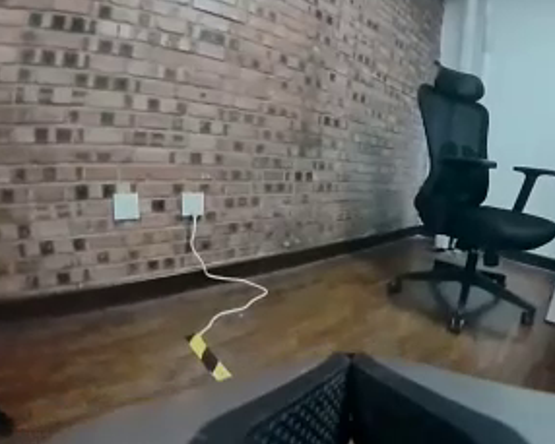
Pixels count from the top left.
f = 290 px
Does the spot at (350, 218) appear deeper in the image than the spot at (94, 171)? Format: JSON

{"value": true}

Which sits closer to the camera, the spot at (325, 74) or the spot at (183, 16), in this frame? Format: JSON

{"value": "spot at (183, 16)"}

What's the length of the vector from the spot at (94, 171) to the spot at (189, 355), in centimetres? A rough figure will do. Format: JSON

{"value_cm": 69}

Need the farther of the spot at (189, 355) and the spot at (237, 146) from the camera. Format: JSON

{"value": "spot at (237, 146)"}

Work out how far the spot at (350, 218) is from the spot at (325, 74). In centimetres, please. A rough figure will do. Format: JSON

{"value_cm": 90}

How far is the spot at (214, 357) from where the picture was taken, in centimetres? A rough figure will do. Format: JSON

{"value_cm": 88}

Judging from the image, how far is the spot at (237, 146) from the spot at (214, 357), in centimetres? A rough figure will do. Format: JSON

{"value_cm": 85}

